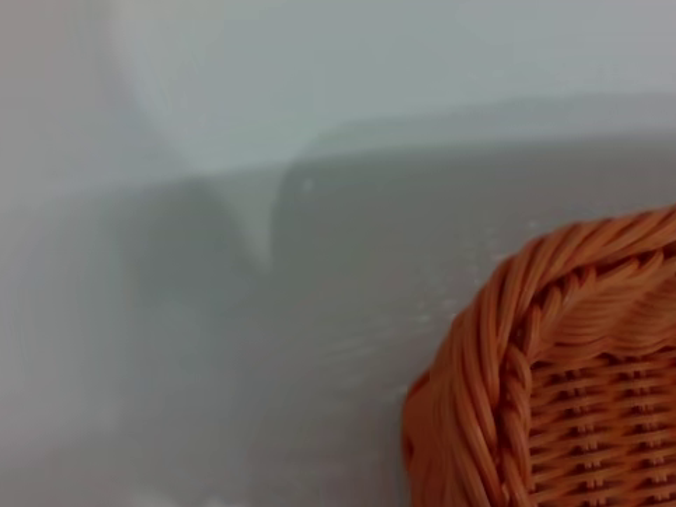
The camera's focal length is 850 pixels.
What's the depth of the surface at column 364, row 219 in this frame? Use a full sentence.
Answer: In camera coordinates, the surface at column 364, row 219 has a depth of 0.260 m.
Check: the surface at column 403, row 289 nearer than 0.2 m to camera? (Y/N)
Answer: N.
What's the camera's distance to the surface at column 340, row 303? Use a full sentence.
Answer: From the lens, the surface at column 340, row 303 is about 0.255 m away.
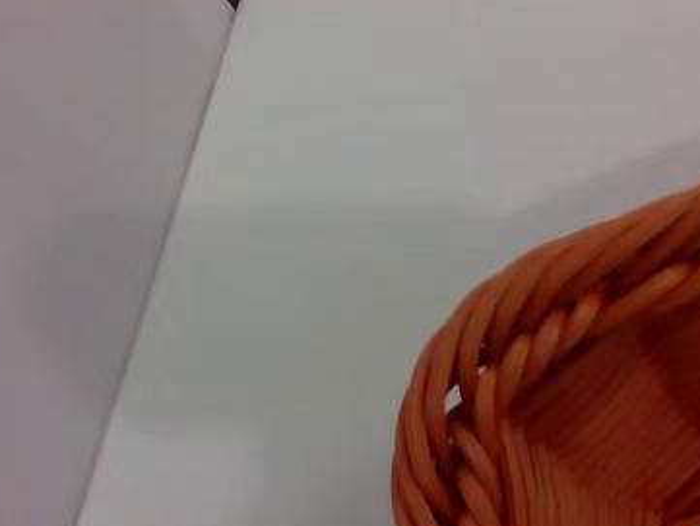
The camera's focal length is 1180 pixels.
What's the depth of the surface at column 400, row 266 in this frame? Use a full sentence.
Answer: In camera coordinates, the surface at column 400, row 266 has a depth of 0.264 m.
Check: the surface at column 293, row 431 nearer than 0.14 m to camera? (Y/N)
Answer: N.
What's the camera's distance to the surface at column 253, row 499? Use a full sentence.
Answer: From the lens, the surface at column 253, row 499 is about 0.265 m away.
